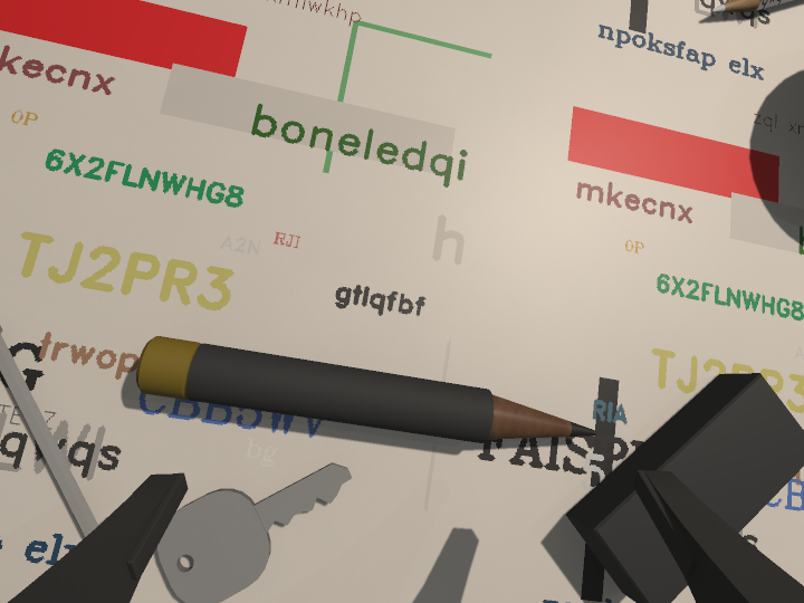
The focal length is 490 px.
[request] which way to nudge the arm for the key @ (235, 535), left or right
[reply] left
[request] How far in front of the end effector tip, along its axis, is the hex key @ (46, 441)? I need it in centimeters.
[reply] 2.1
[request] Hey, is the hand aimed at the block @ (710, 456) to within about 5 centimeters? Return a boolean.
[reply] False
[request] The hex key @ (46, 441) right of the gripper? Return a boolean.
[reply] False
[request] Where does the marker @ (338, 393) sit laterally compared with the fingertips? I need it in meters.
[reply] 0.017 left
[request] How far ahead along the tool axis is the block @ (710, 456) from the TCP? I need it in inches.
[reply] 1.2
